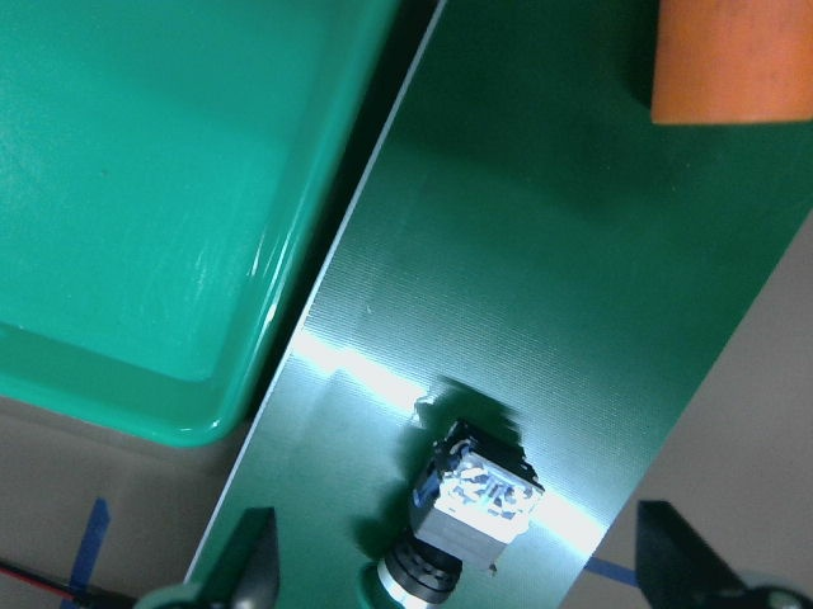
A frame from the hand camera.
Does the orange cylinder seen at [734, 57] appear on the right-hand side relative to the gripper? yep
